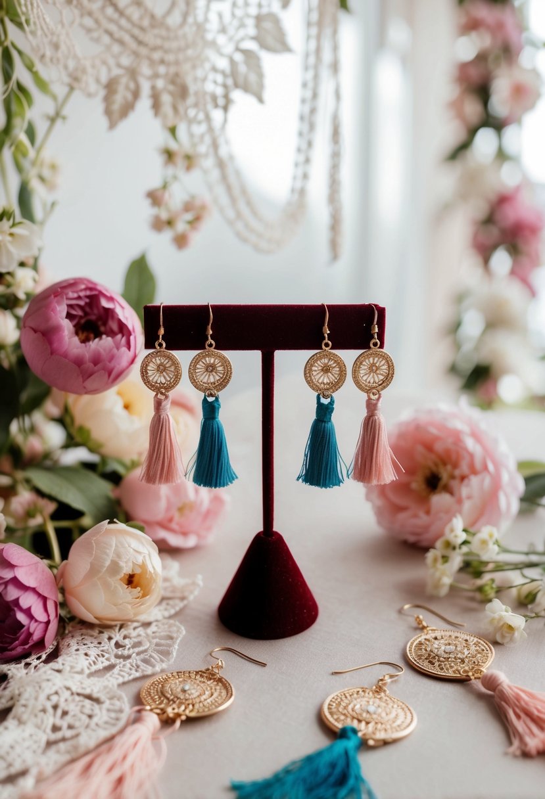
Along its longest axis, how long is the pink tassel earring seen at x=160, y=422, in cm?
It comes to about 7.4 cm.
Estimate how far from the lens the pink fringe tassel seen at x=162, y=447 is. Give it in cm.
46.3 cm from the camera.
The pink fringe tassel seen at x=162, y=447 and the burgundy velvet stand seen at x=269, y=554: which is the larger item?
The burgundy velvet stand is bigger in reality.
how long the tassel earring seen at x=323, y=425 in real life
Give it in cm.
That's around 7.6 cm.
